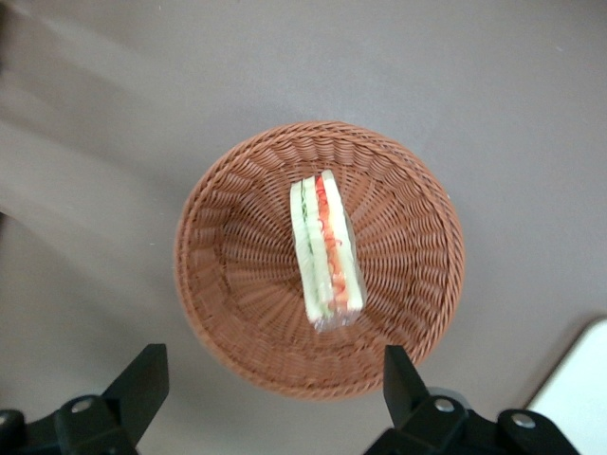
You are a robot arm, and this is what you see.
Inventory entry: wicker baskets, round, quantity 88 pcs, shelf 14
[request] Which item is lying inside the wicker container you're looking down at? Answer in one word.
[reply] Sandwich
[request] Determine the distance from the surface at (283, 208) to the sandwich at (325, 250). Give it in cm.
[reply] 9.9
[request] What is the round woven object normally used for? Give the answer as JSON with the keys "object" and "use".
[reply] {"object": "basket", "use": "holding or serving food and other small items"}
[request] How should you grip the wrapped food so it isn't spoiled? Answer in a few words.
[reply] Gently, without squashing it.
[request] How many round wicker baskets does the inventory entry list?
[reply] The entry lists 88 pcs of round wicker baskets.
